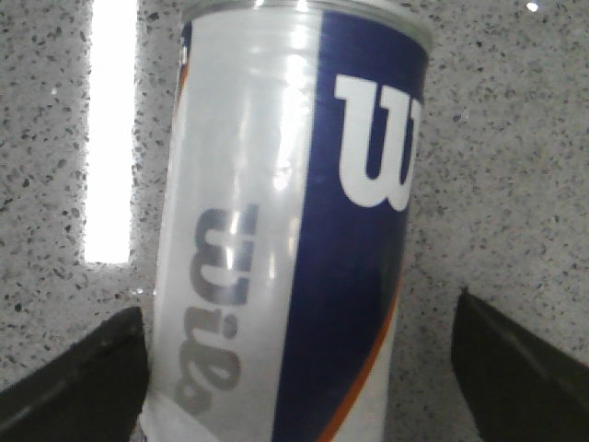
Euclidean distance to the tennis can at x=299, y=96 from fingertips (centimetres)	6.3
